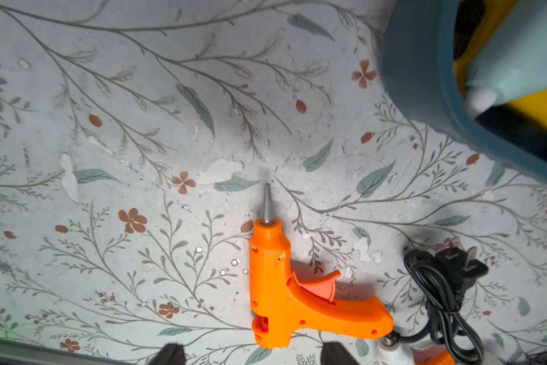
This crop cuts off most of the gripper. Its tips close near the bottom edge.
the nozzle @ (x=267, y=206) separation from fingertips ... 98 mm
